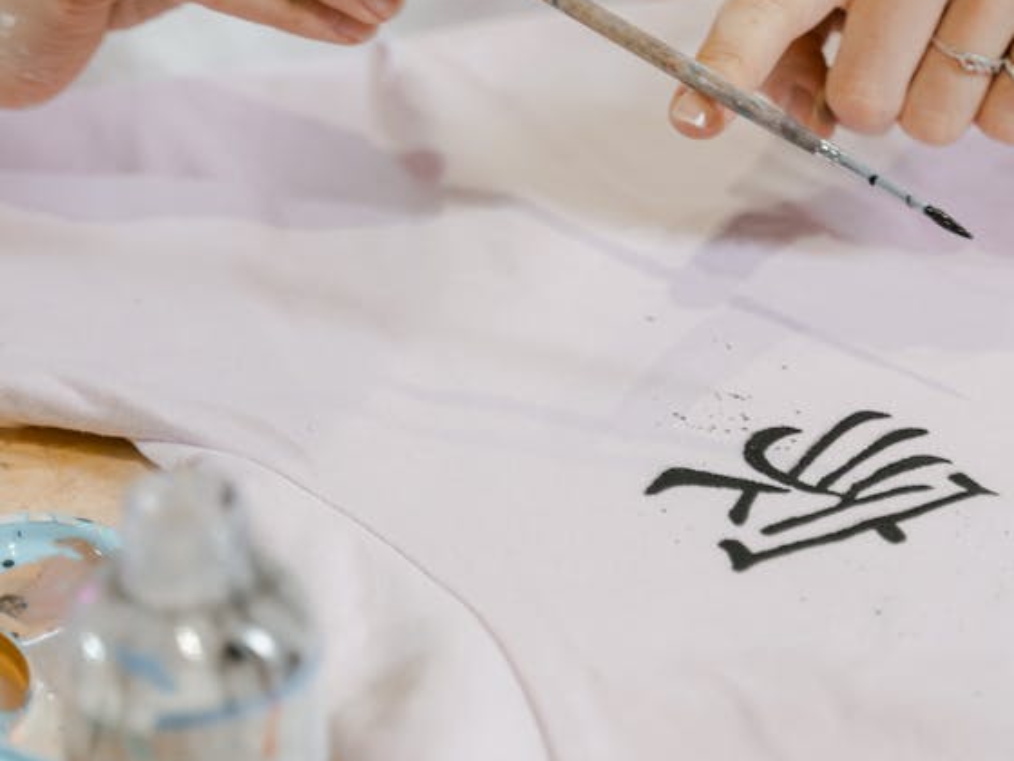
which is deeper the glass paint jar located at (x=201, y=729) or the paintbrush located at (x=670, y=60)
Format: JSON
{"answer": "paintbrush"}
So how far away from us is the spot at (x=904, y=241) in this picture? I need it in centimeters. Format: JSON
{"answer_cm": 83.8}
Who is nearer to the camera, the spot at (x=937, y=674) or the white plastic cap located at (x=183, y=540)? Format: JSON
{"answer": "white plastic cap located at (x=183, y=540)"}
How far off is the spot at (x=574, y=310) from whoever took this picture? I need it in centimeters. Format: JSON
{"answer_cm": 79.7}
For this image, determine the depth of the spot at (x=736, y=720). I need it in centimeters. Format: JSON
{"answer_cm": 63.8}
